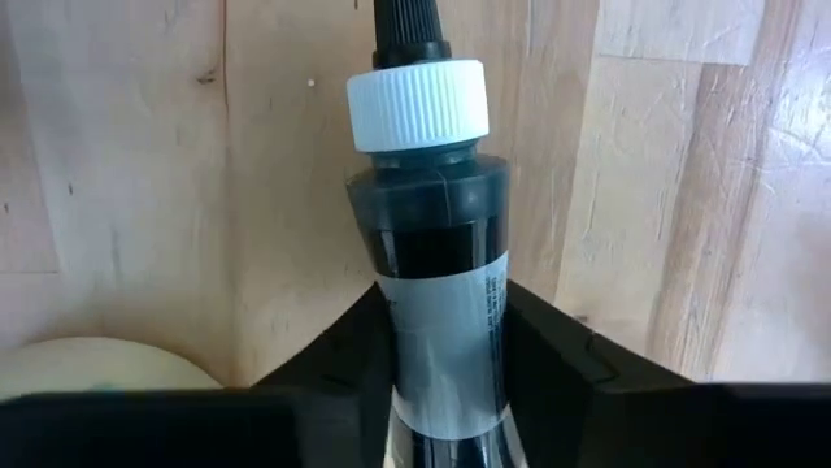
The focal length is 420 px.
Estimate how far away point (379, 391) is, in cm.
7.6
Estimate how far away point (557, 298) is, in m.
0.128
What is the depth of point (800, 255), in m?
0.131
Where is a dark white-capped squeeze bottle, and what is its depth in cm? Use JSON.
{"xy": [429, 199], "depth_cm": 7.7}
